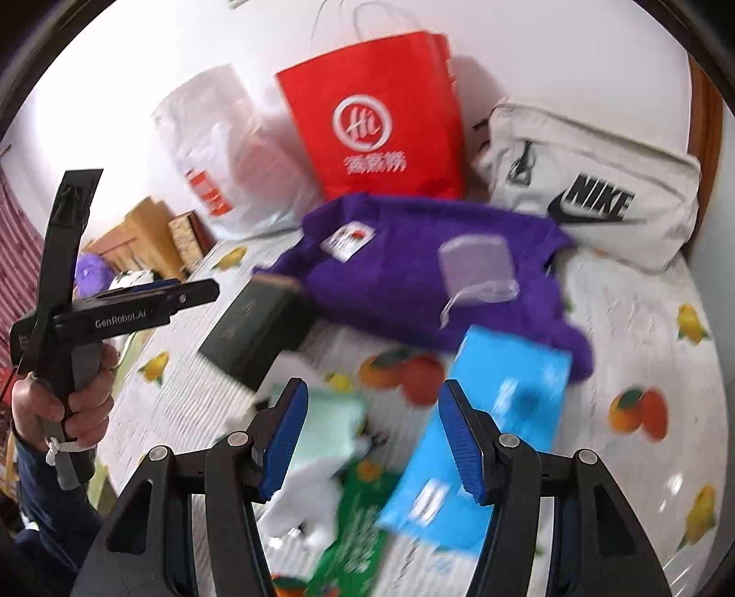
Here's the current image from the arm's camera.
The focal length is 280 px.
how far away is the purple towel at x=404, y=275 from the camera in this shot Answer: 13.2 in.
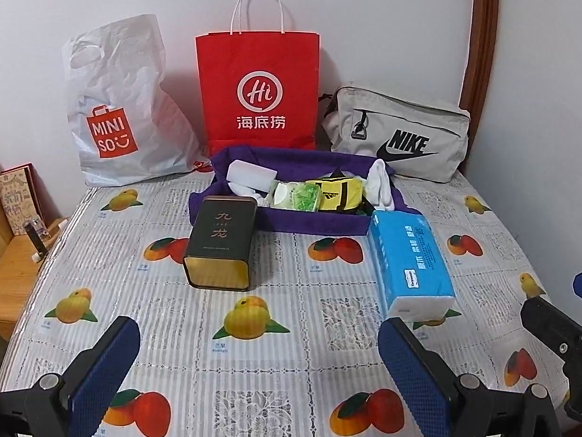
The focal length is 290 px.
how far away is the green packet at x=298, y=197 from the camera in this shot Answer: 17.8 in.
